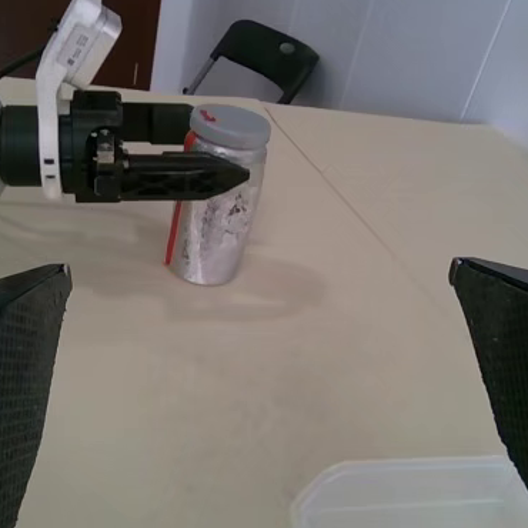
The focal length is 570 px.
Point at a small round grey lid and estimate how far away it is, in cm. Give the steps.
Position in the image: (227, 126)
Edge pixels: (190, 119), (268, 134)
Span in pixels = sqrt((268 - 190)^2 + (134 - 119)^2) = 79 px
Real span ≈ 4.8 cm
Distance from the camera = focal length * real span / span in pixels = 570 * 4.8 / 79 = 34.6 cm
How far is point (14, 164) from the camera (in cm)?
30.3
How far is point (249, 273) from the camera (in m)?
0.41
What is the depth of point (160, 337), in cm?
33.4
